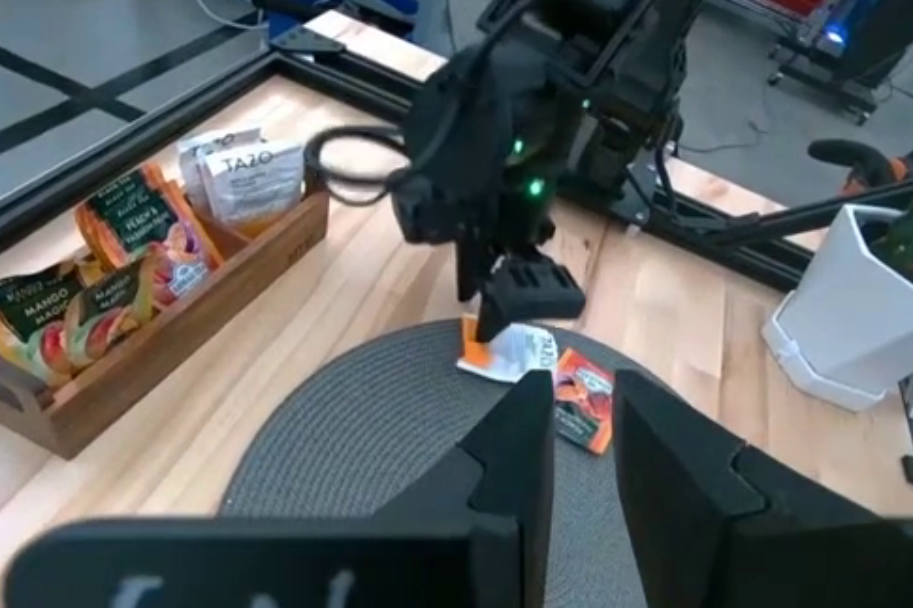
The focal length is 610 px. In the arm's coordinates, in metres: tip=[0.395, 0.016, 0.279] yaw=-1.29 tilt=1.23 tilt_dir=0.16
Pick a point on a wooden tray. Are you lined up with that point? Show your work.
Wooden tray: at (63, 415)
Going straight down, the gripper lands: below the picture
Offset right in the picture ≈ -0.191 m
Offset up in the picture ≈ 0.128 m
Picture right, in the arm's axes = (cos(yaw), sin(yaw)) = (cos(-1.29), sin(-1.29)) = (0.277, -0.961)
Picture up, in the arm's axes = (-sin(yaw), cos(yaw)) = (0.961, 0.277)
Move = offset right × picture right + offset up × picture up = -0.191 × (0.277, -0.961) + 0.128 × (0.961, 0.277) = (0.070, 0.219) m
Goal = tip + move = (0.395, 0.016) + (0.070, 0.219) = (0.465, 0.235) m
Length of the move = √(0.070² + 0.219²) = 0.230 m
Lined up (within 0.02 m)? 0.230 ≥ 0.02, so no
